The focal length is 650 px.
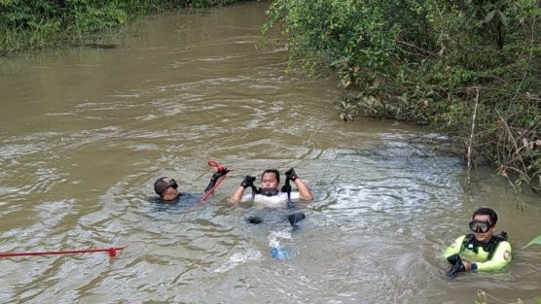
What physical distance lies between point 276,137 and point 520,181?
13.1 ft

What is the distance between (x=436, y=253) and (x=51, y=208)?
431 centimetres

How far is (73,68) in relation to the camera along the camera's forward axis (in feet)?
47.9

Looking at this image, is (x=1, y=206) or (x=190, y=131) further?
(x=190, y=131)

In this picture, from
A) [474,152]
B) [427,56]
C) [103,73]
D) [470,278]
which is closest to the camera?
[470,278]

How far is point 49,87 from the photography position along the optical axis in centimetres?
1295

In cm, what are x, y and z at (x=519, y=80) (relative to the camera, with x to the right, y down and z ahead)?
(306, -88, 808)

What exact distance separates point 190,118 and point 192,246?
15.1 feet

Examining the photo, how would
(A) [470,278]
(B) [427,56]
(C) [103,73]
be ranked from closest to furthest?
(A) [470,278] < (B) [427,56] < (C) [103,73]

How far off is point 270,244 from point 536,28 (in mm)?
4261

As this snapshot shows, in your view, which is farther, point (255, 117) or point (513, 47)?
point (255, 117)

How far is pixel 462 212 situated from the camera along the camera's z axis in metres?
7.01

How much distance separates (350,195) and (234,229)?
150 centimetres

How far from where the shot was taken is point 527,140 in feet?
23.6

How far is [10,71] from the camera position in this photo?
14.2 m

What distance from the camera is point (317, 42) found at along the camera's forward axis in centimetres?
1086

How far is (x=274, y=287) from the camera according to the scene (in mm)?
5675

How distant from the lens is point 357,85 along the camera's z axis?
11133 millimetres

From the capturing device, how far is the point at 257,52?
15714 millimetres

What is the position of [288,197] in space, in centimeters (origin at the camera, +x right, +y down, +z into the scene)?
(21, 52, 743)

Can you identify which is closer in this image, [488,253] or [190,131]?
[488,253]

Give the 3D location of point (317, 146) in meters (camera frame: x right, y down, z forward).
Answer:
(0.67, -0.08, 9.36)

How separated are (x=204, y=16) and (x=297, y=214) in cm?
1626
